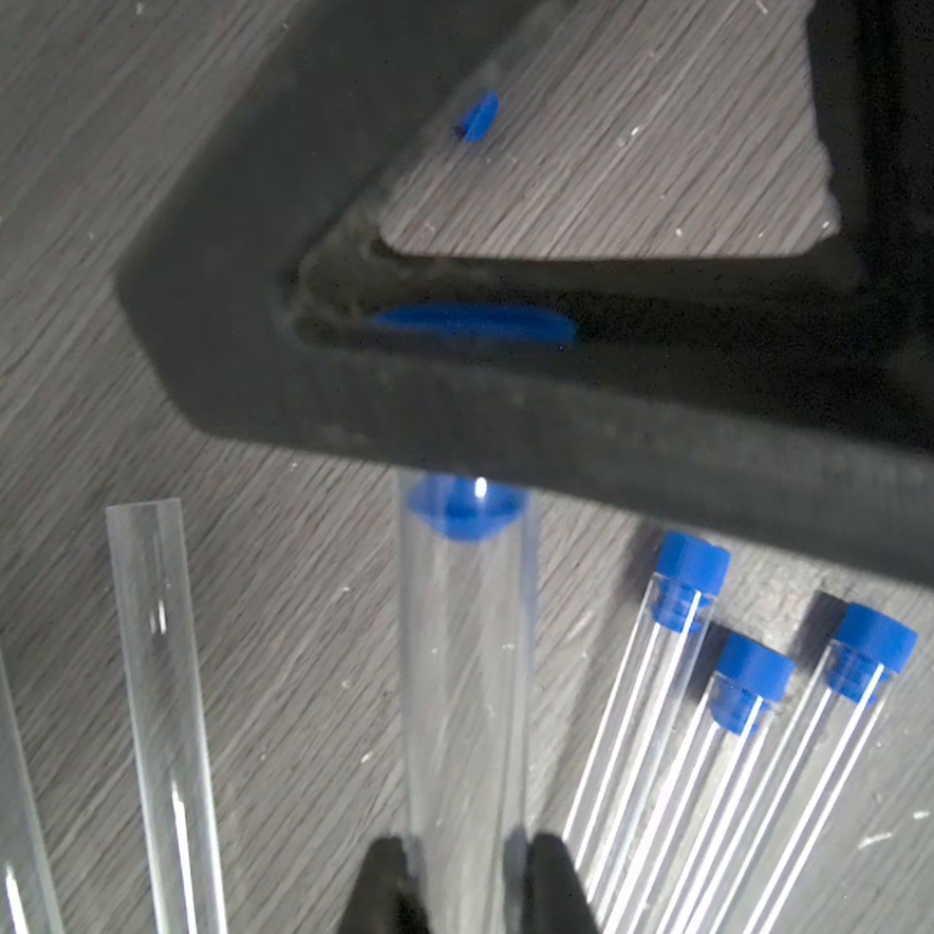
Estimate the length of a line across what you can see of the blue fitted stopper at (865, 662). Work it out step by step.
Real size ≈ 2.0 cm
Edge pixels: (849, 698), (886, 616)
Size in the image = √((886 − 849)² + (698 − 616)²) = 90 px
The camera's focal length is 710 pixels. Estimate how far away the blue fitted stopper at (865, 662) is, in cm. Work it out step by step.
Depth = focal length × real size ÷ size in the image = 710 × 2.0 ÷ 90 = 15.8 cm
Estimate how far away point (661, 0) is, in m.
0.171
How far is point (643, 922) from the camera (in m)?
0.176
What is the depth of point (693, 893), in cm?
17.7
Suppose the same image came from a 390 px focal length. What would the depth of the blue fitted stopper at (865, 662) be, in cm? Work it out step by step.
Depth = focal length × real size ÷ size in the image = 390 × 2.0 ÷ 90 = 8.7 cm
